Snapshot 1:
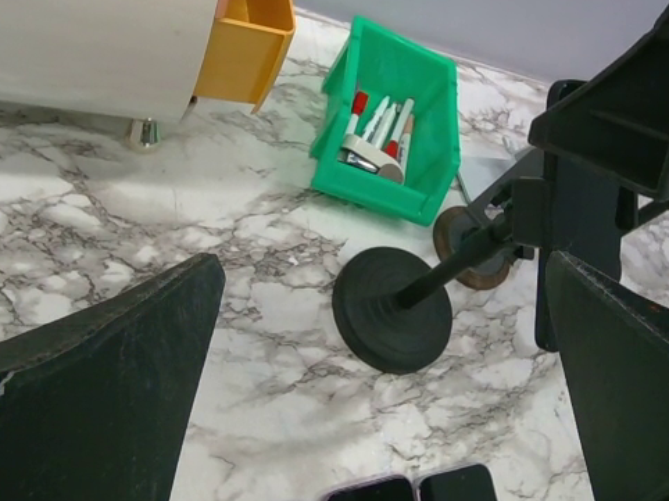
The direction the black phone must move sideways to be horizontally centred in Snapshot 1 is left.
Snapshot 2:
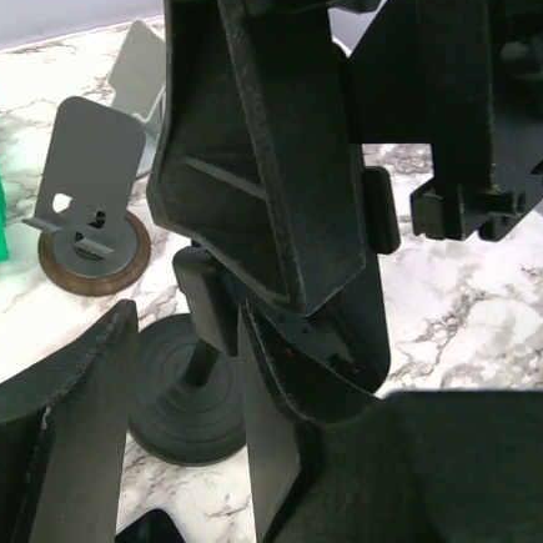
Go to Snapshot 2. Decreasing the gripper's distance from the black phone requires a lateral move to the left.
